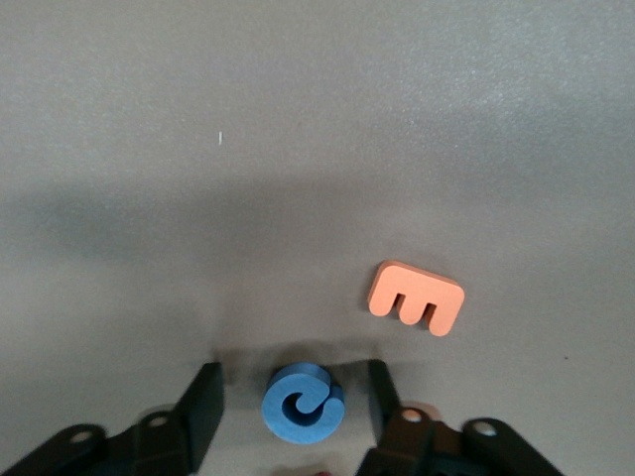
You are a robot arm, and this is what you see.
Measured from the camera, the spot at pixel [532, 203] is 13.5 cm away.
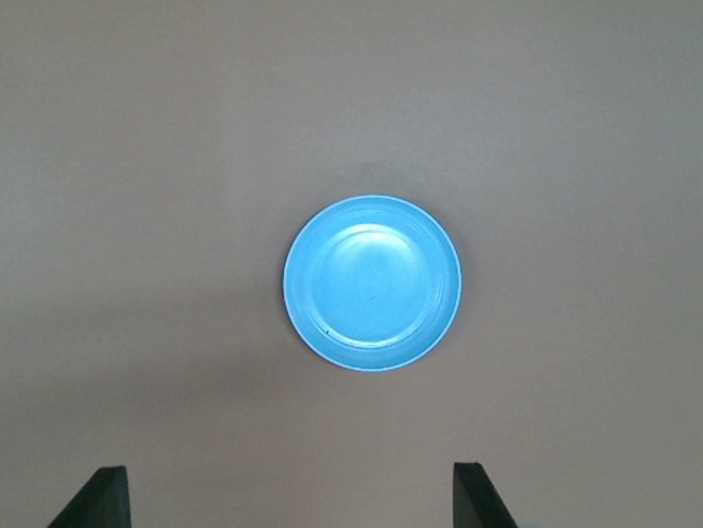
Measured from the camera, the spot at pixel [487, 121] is 62.4 cm away.
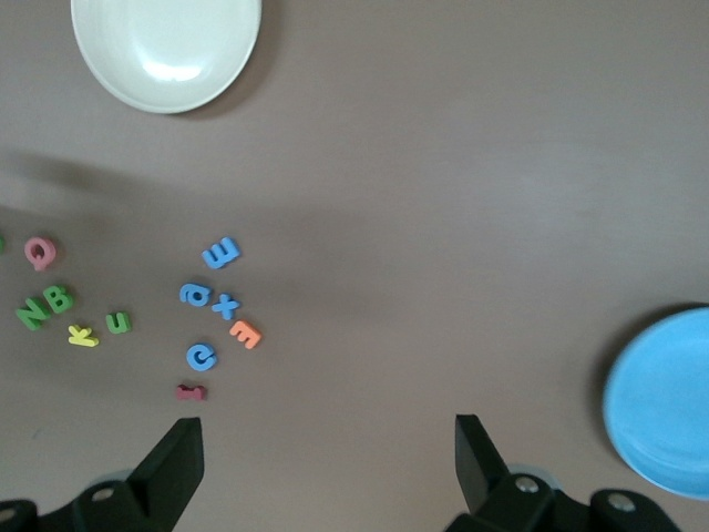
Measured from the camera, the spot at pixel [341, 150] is 44.7 cm away.
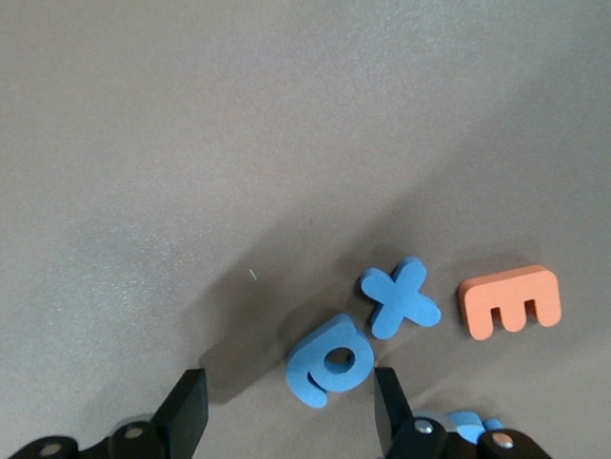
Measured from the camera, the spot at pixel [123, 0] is 13.0 cm away.
